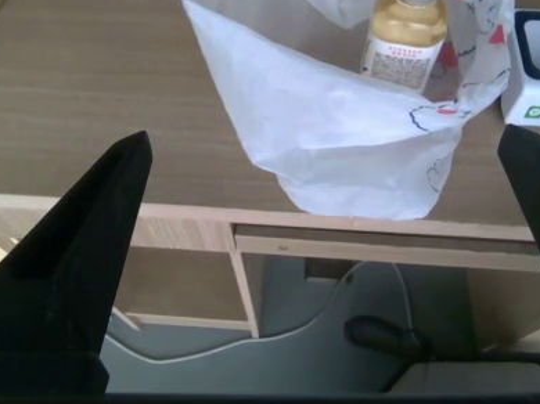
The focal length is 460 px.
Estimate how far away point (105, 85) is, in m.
0.51
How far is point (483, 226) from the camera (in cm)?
41.9
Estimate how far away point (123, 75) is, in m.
0.51
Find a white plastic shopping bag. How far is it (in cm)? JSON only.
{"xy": [295, 86], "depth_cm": 31.1}
